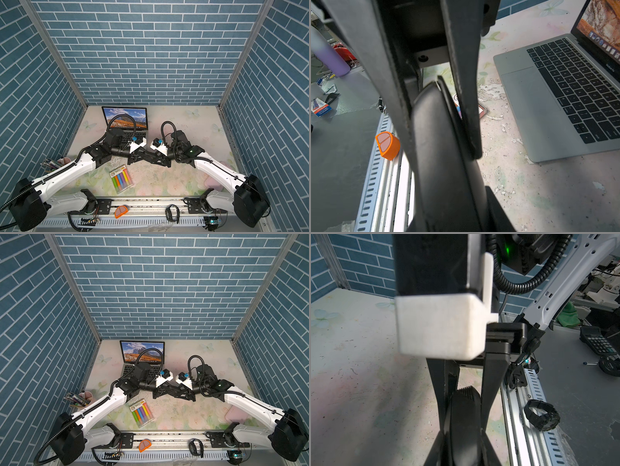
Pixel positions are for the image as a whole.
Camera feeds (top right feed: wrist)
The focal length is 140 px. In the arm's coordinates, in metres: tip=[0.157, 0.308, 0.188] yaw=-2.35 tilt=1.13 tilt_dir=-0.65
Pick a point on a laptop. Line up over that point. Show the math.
Laptop: pixel (534, 113)
Where the gripper would land: (483, 213)
Gap right in the image ~ 0.125 m
Gap up in the image ~ 0.160 m
Image right, in the arm's axes = (cos(yaw), sin(yaw)) = (cos(-2.35), sin(-2.35)) = (-0.703, -0.711)
Image up, in the arm's axes = (-sin(yaw), cos(yaw)) = (0.711, -0.703)
Move = gap right * image right + gap up * image up = 0.125 * (-0.703, -0.711) + 0.160 * (0.711, -0.703) = (0.026, -0.201) m
New position = tip + move = (0.157, 0.308) + (0.026, -0.201) = (0.183, 0.107) m
Distance to move = sqrt(0.026**2 + (-0.201)**2) = 0.203 m
Already lined up (within 0.02 m)? 0.203 >= 0.02, so no
